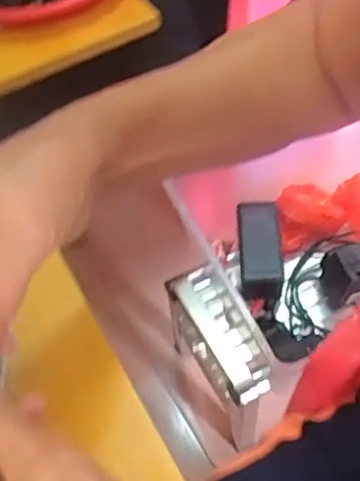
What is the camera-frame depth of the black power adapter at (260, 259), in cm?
76.5
